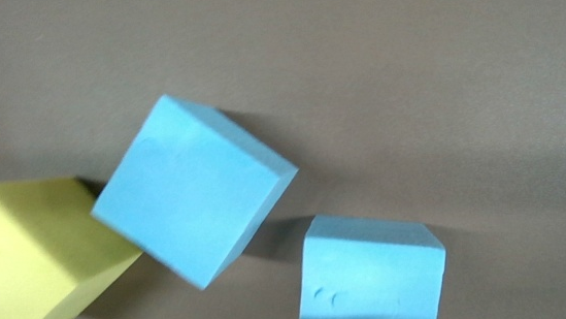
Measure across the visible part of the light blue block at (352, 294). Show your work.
True size ~ 5.8 cm
Edge pixels: (302, 290), (438, 303)
Apparent size = sqrt((438 - 302)**2 + (303 - 290)**2) = 137 px
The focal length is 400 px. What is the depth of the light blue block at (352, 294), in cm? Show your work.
Depth = focal length * true size / apparent size = 400 * 5.8 / 137 = 16.9 cm
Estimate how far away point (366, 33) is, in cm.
21.0
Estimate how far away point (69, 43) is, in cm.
21.9
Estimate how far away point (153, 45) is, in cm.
21.7
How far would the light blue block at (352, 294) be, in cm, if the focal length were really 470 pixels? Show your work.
Depth = focal length * true size / apparent size = 470 * 5.8 / 137 = 19.9 cm
